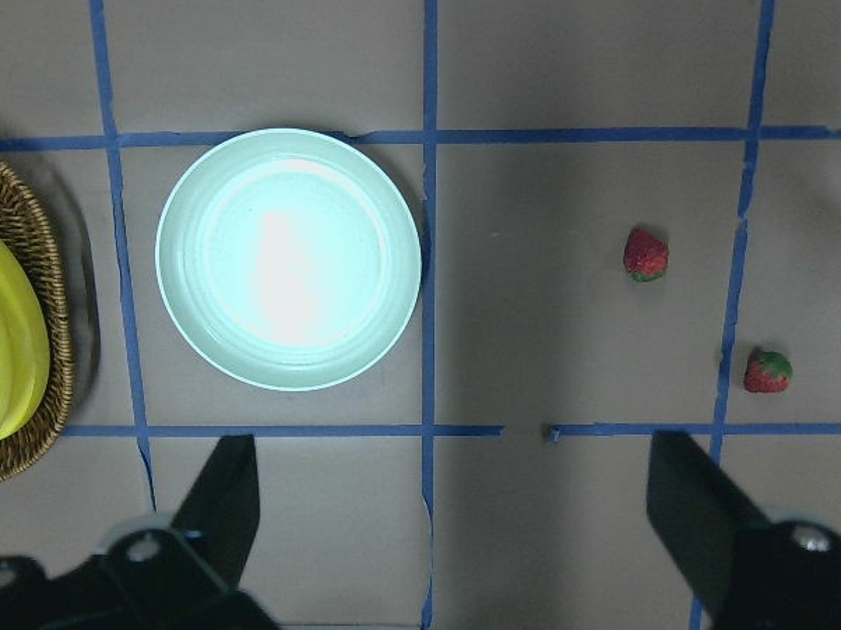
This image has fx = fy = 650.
Q1. What lateral correction lines the TCP up with the plate seen at 289,263 (inches)?
A1. 4.2 left

Q2. What is the depth gap between the gripper fingertips and the plate seen at 289,263, along the approach direction only (inches)? Number only.
A2. 13.5

